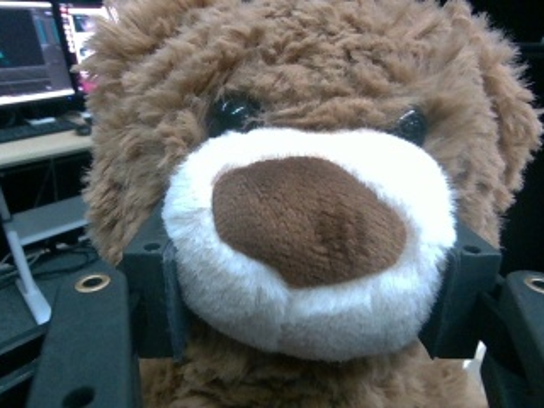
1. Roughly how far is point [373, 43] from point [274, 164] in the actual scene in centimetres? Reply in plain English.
Just about 3.8 cm.
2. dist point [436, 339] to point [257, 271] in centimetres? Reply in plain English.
About 4.2 cm.
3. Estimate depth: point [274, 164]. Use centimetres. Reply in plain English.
Its depth is about 8.0 cm.
